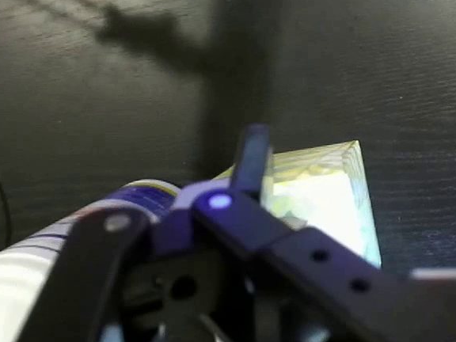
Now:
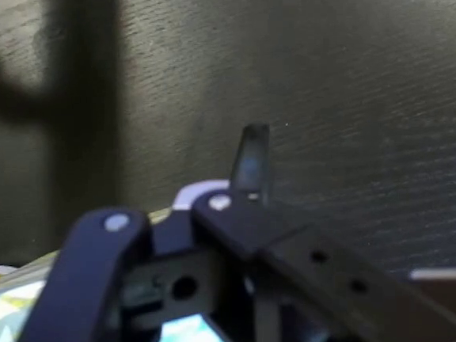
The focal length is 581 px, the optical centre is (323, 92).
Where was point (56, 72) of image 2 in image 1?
[221, 35]
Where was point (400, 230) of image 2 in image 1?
out of view
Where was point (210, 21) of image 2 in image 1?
[353, 12]
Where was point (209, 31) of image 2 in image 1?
[351, 19]
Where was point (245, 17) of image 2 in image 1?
[381, 13]
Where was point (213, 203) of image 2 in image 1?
on the gripper
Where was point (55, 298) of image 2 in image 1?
on the gripper
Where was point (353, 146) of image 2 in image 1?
[449, 120]
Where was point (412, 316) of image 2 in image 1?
on the gripper
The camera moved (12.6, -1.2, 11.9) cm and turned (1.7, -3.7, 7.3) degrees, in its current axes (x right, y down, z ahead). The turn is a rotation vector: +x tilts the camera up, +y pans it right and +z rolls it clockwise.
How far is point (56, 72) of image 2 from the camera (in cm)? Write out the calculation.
Match in image 1: (221, 35)
Lens distortion: small
Without the rotation = (221, 35) rotated by (-1.7, 3.7, -7.3) degrees = (254, 64)
Parallax in x = 254 − 56 = 198 px
Pixels from centre = 254 − 323 = -69 px
Depth = (focal length × move right − pixels from centre × move ahead) ÷ parallax = (581 × 12.6 − (-69) × 11.9) ÷ 198 = (7320.6 − (-821.1)) ÷ 198 = 8141.7 ÷ 198 = 41.1 cm
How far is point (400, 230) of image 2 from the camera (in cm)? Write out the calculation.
Match in image 1: out of view, so can't triangulate
Depth ≈ 37.6 cm
